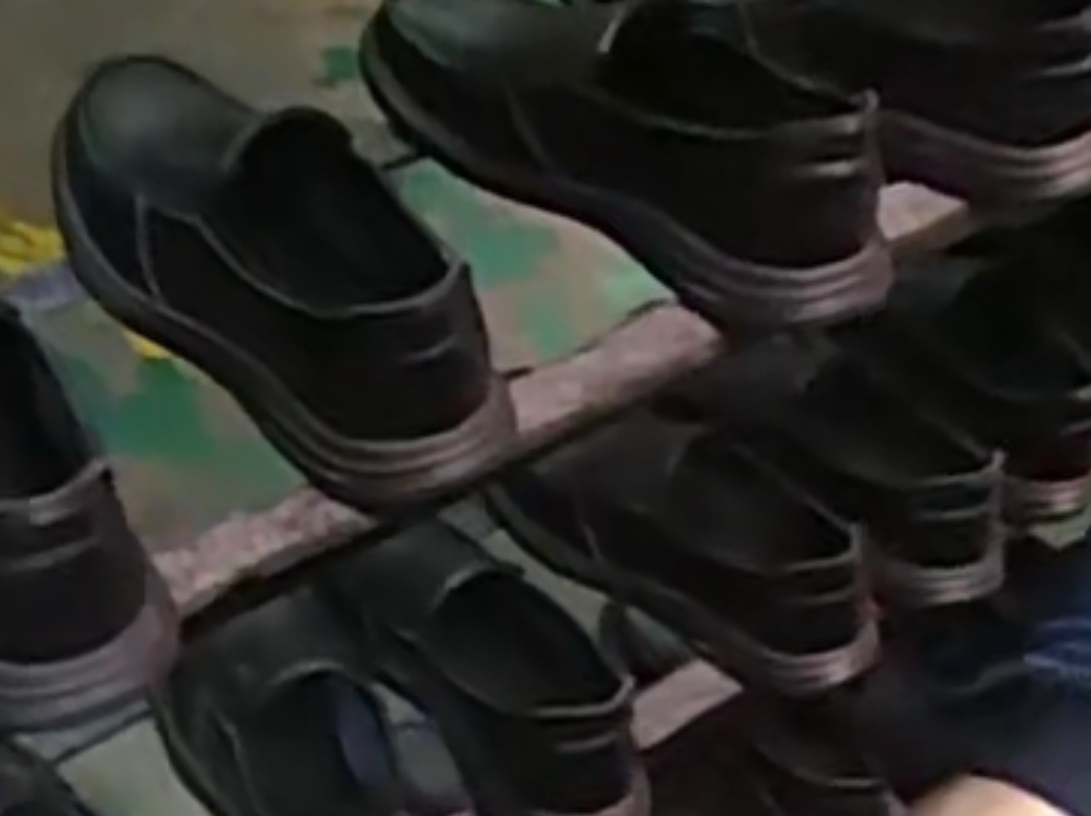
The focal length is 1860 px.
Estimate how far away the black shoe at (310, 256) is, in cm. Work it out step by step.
Edge pixels: (77, 87), (508, 448)
Real span across the line of sight ≈ 23.3 cm
Span in pixels = √((508 - 77)² + (448 - 87)²) = 562 px
Distance = focal length × real span / span in pixels = 1860 × 23.3 / 562 = 77.1 cm
